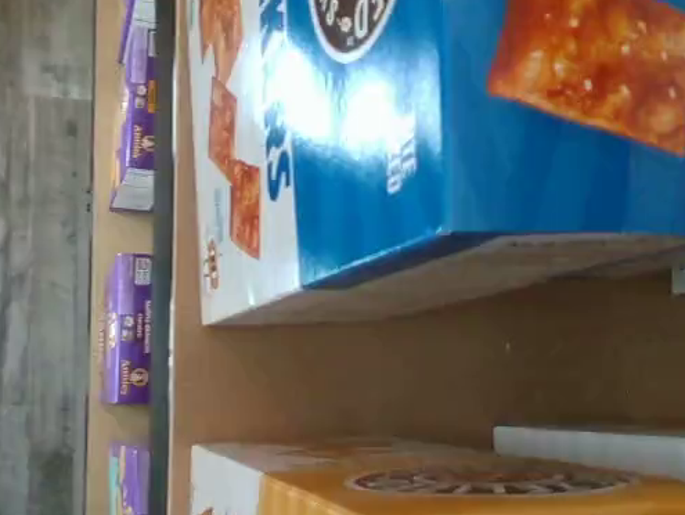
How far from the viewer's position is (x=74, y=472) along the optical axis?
974 millimetres

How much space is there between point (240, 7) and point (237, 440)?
161mm

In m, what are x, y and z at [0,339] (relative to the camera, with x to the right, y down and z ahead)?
(-0.403, 0.097, 0.971)

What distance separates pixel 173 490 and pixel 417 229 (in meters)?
0.209

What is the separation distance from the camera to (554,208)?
12.8 cm

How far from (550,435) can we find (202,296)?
14.3 cm

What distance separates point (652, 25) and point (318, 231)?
0.260 feet

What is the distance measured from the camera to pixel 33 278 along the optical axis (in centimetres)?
99.6

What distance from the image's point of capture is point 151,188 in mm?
867

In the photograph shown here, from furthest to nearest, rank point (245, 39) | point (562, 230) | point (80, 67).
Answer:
point (80, 67), point (245, 39), point (562, 230)

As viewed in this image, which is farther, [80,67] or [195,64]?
[80,67]

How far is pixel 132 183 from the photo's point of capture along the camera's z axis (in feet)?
2.758

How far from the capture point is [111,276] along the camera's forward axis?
83.8 cm

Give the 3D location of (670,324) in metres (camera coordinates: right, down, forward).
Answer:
(0.154, 0.032, 0.398)

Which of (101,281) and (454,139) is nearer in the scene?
(454,139)

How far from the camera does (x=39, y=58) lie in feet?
3.416

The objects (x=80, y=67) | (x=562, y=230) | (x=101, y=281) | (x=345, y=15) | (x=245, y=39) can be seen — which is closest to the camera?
(x=562, y=230)

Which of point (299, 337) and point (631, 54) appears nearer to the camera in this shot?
point (631, 54)

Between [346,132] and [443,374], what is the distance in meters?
0.202

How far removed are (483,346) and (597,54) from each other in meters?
0.241

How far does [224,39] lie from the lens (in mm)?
270

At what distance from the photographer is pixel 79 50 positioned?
1.060 meters

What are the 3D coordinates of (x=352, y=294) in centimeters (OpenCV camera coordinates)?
(0.3, 0.9, 21.5)
